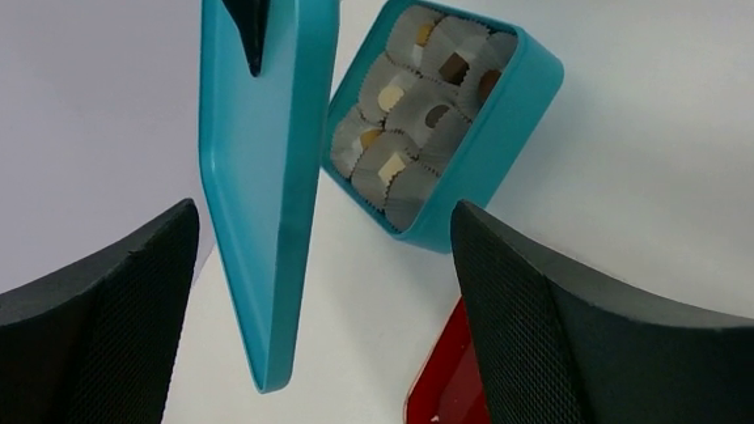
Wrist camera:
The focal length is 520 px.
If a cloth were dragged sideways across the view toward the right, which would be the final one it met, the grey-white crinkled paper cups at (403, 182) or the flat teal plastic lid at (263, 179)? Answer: The grey-white crinkled paper cups
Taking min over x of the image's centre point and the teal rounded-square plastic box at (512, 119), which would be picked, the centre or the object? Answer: The centre
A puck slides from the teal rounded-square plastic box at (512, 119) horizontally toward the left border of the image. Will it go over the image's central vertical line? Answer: Yes
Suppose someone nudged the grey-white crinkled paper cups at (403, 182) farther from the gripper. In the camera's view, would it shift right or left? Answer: Right
